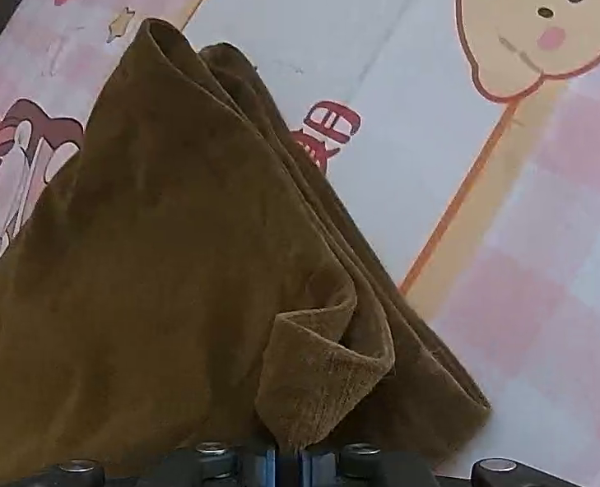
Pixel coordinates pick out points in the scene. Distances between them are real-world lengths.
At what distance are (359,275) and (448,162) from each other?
44 mm

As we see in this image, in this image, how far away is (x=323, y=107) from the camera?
0.712ft

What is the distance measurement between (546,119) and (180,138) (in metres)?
0.120

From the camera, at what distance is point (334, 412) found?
0.441 feet

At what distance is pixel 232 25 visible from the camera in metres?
0.270

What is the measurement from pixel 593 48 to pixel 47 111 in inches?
12.96

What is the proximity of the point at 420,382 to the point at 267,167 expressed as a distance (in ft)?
0.278

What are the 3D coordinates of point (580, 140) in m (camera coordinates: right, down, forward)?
(0.078, -0.029, 0.156)

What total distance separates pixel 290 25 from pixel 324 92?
0.046m

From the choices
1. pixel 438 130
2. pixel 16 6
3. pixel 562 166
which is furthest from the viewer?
pixel 16 6

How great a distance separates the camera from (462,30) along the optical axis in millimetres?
192

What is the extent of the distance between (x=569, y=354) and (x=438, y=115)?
0.085m

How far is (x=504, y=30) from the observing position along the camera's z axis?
0.181m

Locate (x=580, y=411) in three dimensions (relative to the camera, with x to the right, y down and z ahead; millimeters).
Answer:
(69, 40, 135)

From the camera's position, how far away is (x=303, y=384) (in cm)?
13.7

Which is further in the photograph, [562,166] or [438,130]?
[438,130]

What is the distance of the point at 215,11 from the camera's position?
0.285m

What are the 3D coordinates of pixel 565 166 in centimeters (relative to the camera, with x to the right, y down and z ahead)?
(7.3, -2.2, 15.7)

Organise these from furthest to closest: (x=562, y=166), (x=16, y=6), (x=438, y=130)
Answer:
1. (x=16, y=6)
2. (x=438, y=130)
3. (x=562, y=166)

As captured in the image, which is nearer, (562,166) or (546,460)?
(546,460)

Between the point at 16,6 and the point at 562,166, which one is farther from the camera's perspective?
the point at 16,6

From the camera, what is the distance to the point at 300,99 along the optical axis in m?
0.226

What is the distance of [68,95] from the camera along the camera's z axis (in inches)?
14.12
